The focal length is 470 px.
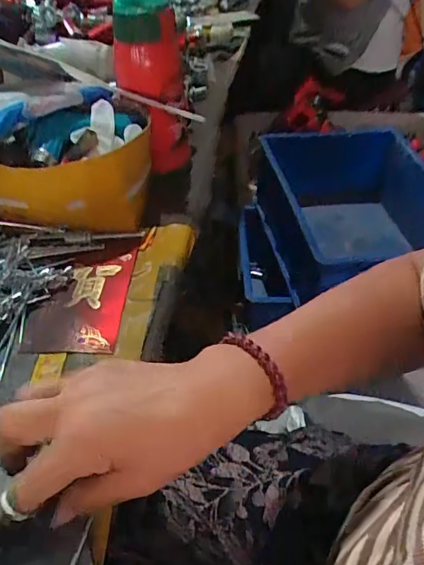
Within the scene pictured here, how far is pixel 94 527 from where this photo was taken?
28.2cm

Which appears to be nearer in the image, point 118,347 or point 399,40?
point 118,347

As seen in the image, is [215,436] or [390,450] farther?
[390,450]

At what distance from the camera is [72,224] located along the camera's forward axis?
0.54 m

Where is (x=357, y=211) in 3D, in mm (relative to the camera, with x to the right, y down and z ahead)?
(342, -167, 1139)

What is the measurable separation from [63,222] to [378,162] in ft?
2.80

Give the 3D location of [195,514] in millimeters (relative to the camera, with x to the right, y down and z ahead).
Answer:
(-14, 203, 402)

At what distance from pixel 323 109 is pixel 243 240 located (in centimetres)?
60.3

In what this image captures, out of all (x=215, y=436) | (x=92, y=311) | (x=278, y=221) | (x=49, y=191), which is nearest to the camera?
(x=215, y=436)

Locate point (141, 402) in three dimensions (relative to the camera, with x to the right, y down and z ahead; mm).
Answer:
(-41, 70, 272)

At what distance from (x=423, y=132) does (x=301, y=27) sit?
2.105 ft

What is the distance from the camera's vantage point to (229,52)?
43.65 inches

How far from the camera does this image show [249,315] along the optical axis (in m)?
0.84

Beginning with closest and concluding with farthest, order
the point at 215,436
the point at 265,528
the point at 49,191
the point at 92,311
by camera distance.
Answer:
the point at 215,436 → the point at 265,528 → the point at 92,311 → the point at 49,191

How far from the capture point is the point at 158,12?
559 millimetres

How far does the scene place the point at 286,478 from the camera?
1.394 feet

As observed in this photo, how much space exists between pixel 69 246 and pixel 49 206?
0.05 metres

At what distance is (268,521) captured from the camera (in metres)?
0.40

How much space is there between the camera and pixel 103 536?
0.28 metres

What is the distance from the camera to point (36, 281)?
0.47 metres

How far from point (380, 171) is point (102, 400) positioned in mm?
1016

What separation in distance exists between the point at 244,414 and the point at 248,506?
170 mm

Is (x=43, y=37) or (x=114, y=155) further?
(x=43, y=37)
